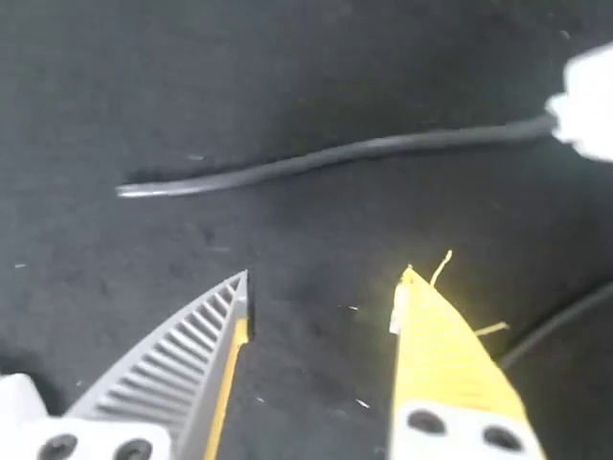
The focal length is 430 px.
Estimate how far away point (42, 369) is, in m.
0.158
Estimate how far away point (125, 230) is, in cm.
14.4
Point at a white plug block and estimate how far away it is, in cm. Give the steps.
Position in the image: (579, 109)
Edge pixels: (579, 56), (579, 153)
Apparent span = 153 - 56 = 97 px
Real span: about 2.9 cm
Distance from the camera = focal length * real span / apparent span = 430 * 2.9 / 97 = 12.9 cm
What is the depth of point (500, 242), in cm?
14.4
